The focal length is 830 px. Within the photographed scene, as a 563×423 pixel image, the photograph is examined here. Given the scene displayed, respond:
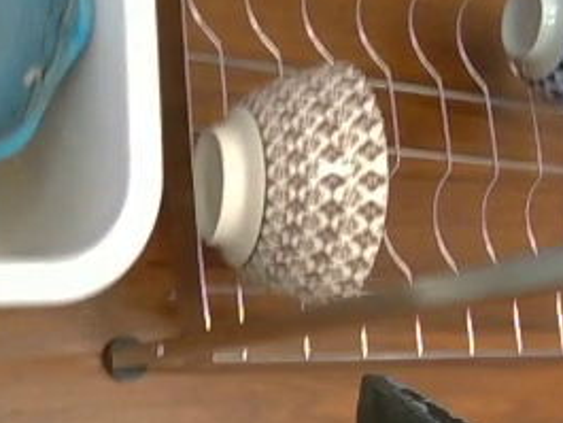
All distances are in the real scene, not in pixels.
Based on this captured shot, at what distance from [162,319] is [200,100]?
0.122m

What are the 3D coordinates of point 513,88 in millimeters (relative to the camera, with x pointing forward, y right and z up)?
(576, 150, 80)

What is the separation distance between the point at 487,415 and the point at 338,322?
0.314m

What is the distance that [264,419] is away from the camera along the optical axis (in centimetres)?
46.4

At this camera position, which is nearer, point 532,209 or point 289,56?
point 289,56

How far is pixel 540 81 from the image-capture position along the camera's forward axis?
1.791 feet

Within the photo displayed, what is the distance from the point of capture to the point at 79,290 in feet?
0.817

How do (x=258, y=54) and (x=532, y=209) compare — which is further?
(x=532, y=209)

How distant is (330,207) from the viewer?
0.353 m

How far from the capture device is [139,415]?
0.425 meters

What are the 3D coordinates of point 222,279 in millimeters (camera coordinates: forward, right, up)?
(451, -33, -37)

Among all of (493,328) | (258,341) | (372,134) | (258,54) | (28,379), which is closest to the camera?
(258,341)

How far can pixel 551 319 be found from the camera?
0.598 m

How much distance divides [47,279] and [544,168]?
42.6cm

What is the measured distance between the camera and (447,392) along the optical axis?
538 millimetres

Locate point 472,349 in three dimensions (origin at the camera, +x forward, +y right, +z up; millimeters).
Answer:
(548, 120, -89)

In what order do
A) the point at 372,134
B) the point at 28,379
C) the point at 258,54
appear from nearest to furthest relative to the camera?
the point at 372,134 → the point at 28,379 → the point at 258,54

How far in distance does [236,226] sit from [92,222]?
0.326ft

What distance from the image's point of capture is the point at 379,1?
0.536 metres

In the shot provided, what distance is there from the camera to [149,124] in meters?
0.275

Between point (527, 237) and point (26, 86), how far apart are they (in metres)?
0.403

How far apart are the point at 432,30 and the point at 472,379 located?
22.5 cm

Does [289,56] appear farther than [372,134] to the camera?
Yes
